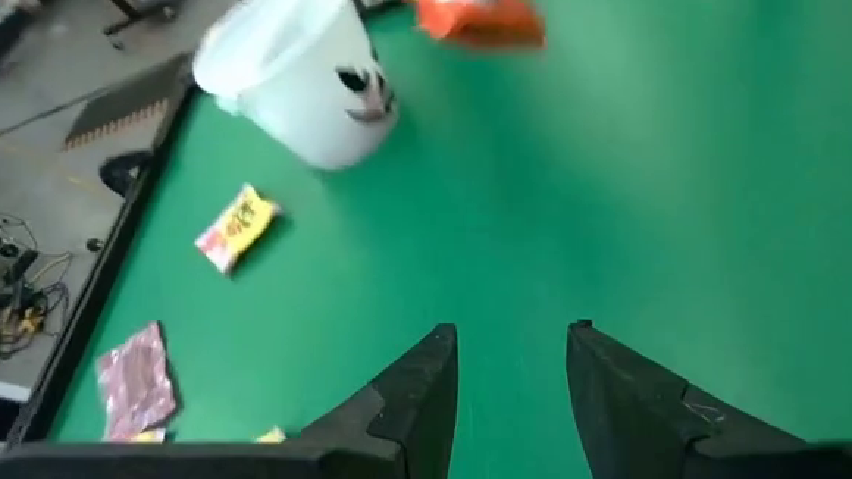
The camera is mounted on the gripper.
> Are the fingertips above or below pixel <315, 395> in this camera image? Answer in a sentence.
The fingertips appear above pixel <315, 395> in the camera image.
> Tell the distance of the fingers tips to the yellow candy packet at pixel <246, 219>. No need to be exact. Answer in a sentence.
From the end effector fingertips to the yellow candy packet at pixel <246, 219> it is 0.40 m.
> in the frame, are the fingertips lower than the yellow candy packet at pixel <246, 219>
Yes.
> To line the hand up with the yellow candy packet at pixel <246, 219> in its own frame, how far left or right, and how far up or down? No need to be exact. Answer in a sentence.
In the tool frame, pointing the fingers straight at the yellow candy packet at pixel <246, 219> calls for a shift of 0.22 m left and 0.06 m down.
